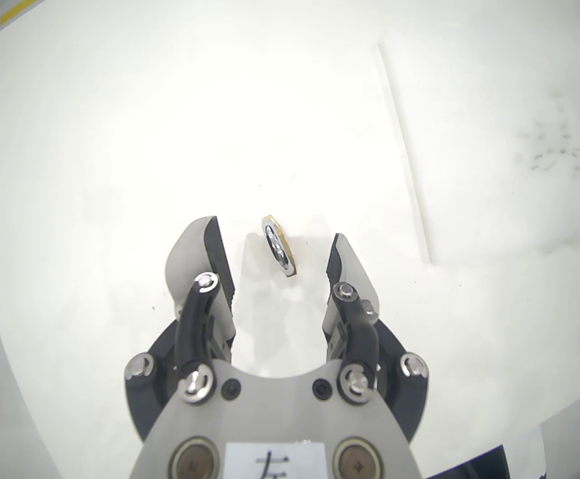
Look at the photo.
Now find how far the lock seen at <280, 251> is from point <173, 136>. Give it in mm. 135 mm
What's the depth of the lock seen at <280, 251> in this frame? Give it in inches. 6.1 in
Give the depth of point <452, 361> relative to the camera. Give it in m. 0.173 m
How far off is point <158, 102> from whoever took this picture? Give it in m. 0.180 m
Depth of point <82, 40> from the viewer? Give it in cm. 18.2 cm
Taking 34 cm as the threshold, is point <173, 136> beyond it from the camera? no
